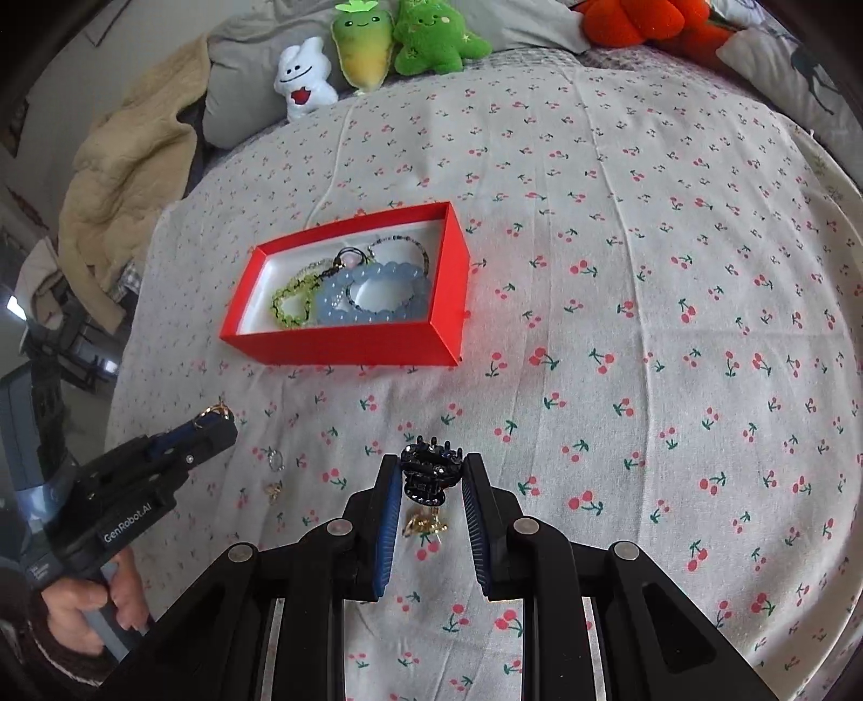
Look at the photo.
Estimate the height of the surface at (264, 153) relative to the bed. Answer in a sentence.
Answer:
Its height is 2 inches.
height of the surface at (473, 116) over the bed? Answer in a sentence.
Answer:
Its height is 1 inch.
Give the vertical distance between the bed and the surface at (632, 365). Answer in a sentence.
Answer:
It's 0 inches up.
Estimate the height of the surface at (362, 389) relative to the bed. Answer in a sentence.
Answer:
It's 0 inches up.
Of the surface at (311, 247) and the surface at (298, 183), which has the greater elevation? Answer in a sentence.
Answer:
The surface at (311, 247) is higher.
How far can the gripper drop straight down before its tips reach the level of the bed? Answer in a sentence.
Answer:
I'd estimate 2 inches.
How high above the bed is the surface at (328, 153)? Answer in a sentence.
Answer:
Its height is 1 inch.
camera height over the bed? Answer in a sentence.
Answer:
It's 7 inches up.
